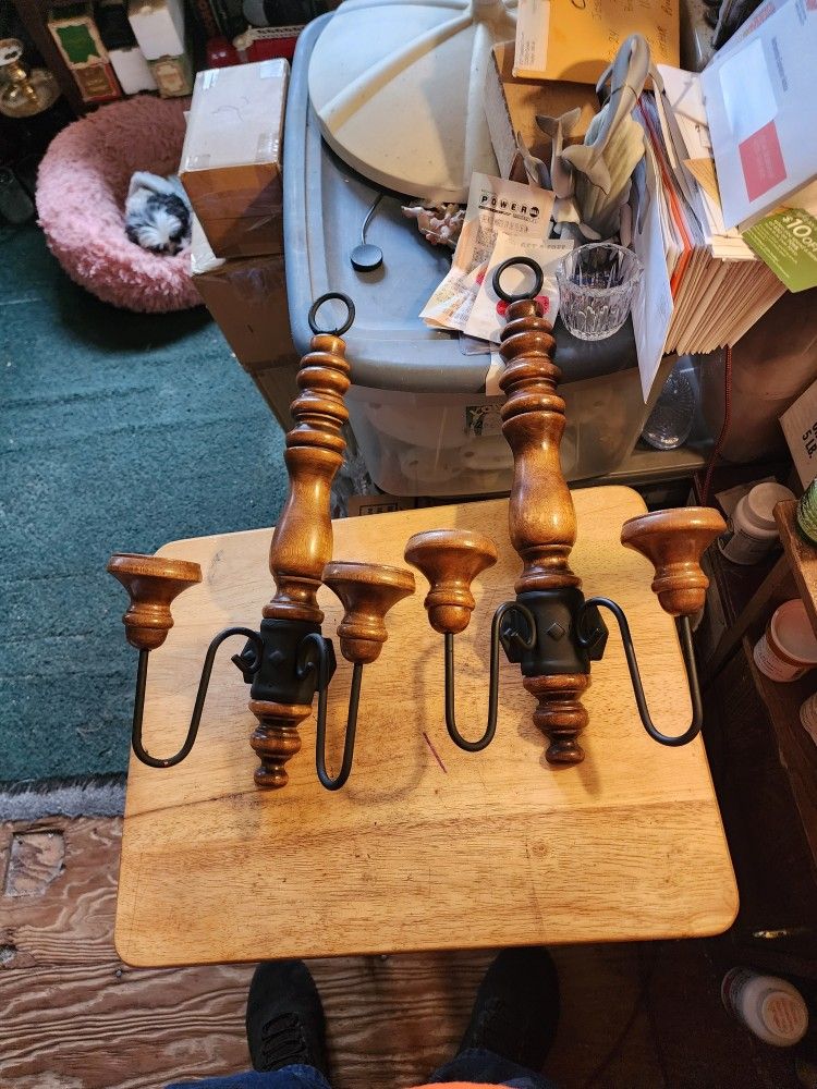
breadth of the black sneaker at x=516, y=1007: 12 centimetres
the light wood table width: 54 centimetres
